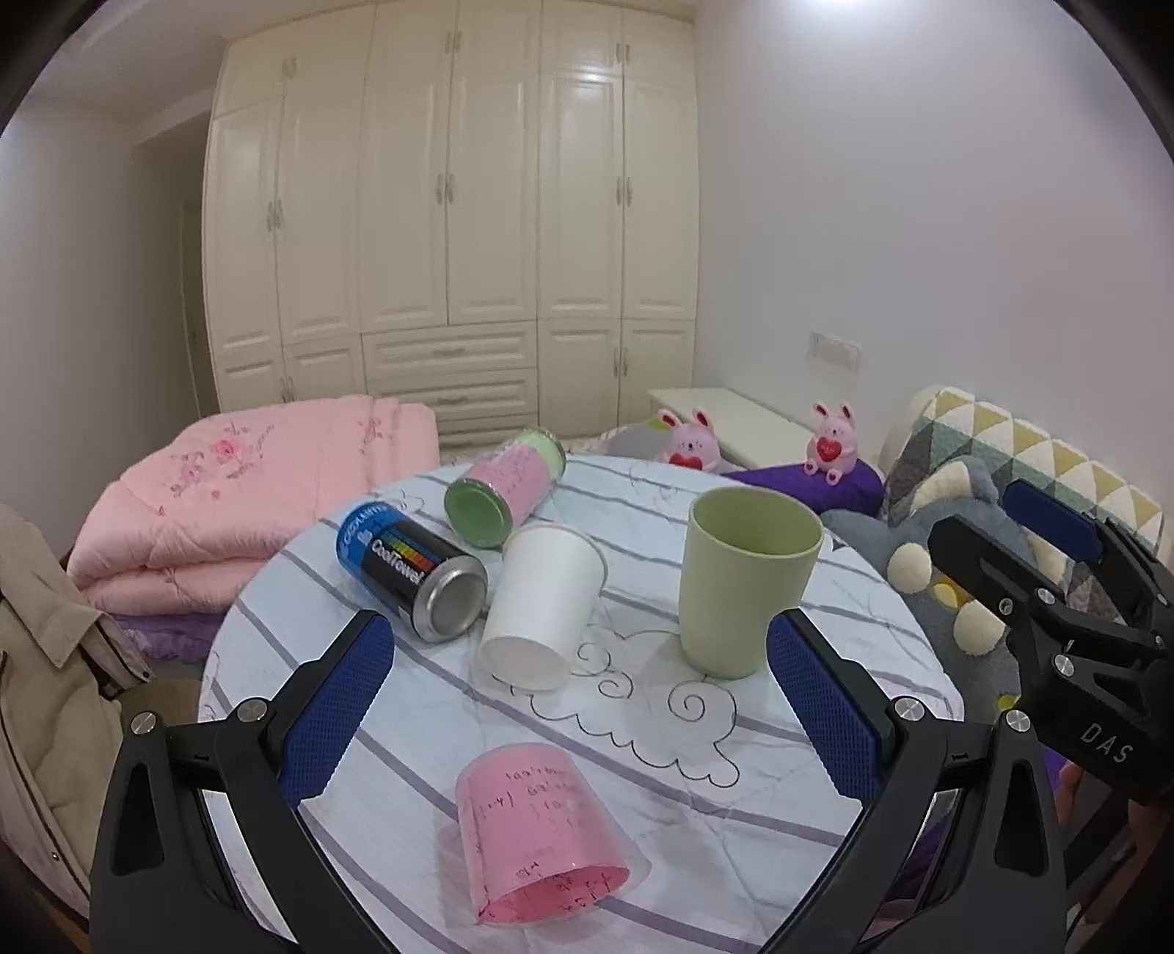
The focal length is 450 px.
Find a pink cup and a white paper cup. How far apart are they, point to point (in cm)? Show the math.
Pink cup: pixel (544, 846), depth ≈ 11.2 cm
White paper cup: pixel (556, 571), depth ≈ 26.5 cm
Gap across the image ≈ 6.6 cm
Depth gap = 26.5 - 11.2 = 15.3 cm
Straight-line distance = sqrt(gap across the image^2 + depth gap^2) = sqrt(6.6^2 + 15.3^2) = 16.7 cm
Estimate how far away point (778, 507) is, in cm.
26.0
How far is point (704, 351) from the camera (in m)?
2.060
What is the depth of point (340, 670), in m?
0.080
